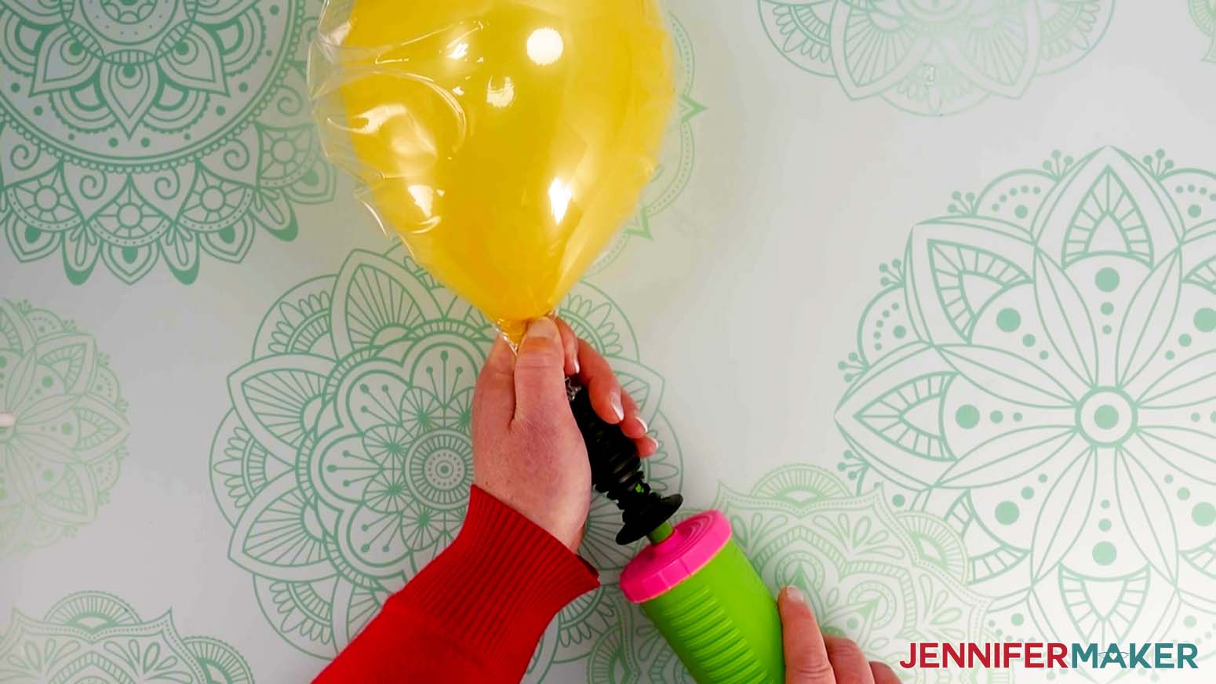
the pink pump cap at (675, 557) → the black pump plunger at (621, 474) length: 5.6 centimeters
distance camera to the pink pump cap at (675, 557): 65.6 centimeters
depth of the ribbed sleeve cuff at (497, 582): 65.8 centimeters
